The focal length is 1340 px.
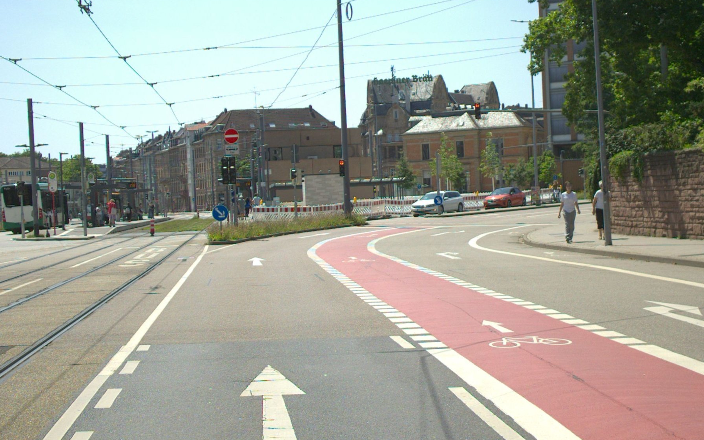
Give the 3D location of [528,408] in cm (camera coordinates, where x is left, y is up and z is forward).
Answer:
(-123, -130, 934)

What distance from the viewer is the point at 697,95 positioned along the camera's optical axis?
133 ft

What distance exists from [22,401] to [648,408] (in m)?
4.66

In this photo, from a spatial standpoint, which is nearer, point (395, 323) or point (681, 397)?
point (681, 397)

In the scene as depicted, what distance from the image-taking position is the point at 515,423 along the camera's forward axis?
878cm

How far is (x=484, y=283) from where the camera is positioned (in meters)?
23.0

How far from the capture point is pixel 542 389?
10219 millimetres

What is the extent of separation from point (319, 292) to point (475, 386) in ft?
38.3

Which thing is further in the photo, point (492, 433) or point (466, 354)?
point (466, 354)

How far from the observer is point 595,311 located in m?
16.7

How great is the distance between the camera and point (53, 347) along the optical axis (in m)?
14.4

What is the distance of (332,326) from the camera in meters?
15.8

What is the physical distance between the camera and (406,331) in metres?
15.0

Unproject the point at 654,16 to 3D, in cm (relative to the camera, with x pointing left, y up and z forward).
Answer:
(-875, 585, 3886)

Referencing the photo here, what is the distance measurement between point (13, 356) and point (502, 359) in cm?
499

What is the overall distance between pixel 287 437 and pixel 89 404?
2226 mm

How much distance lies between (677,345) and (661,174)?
26.4 meters

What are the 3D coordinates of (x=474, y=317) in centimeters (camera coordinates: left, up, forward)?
(-150, -118, 1639)

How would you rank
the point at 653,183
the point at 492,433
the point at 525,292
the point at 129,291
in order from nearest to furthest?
the point at 492,433
the point at 525,292
the point at 129,291
the point at 653,183

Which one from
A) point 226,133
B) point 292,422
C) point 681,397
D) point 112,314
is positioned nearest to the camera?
point 292,422

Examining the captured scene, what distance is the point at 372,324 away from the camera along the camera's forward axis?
16.0m

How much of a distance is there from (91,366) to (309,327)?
3.70 metres

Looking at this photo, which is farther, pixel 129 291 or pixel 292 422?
pixel 129 291
